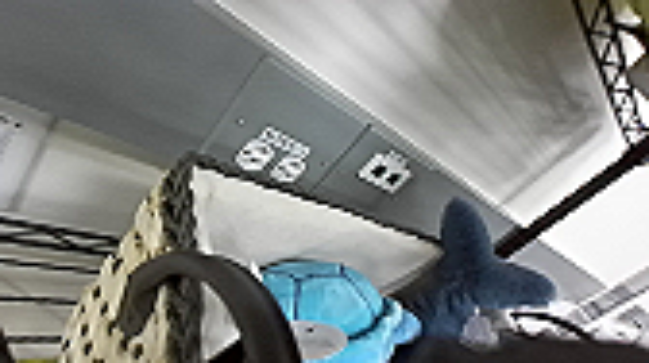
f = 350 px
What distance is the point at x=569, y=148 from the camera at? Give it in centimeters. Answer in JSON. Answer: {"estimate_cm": 56.8}
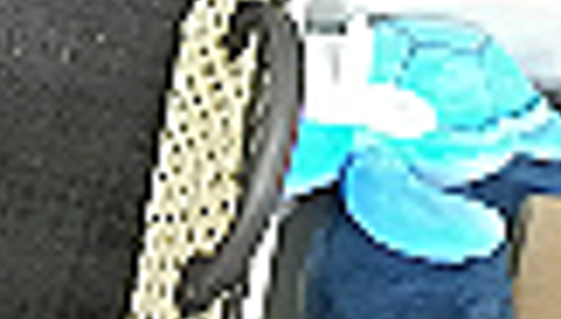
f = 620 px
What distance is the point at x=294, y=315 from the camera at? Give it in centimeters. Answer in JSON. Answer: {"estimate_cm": 45.5}
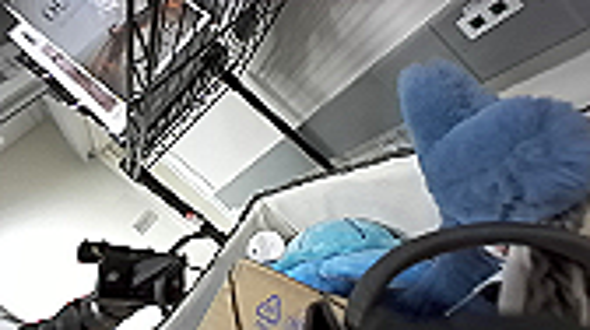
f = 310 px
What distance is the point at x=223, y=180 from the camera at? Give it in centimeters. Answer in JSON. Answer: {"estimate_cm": 139.4}
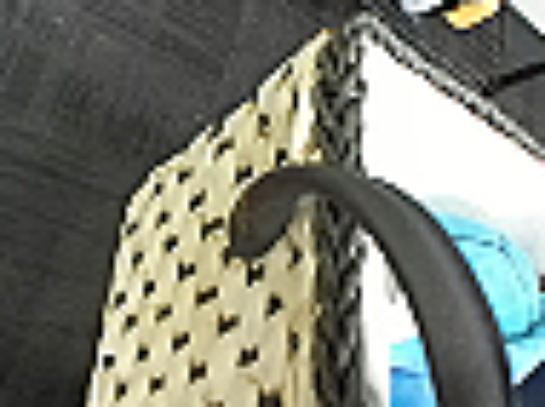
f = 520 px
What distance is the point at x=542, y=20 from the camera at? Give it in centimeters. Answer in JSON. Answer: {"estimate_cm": 128.8}
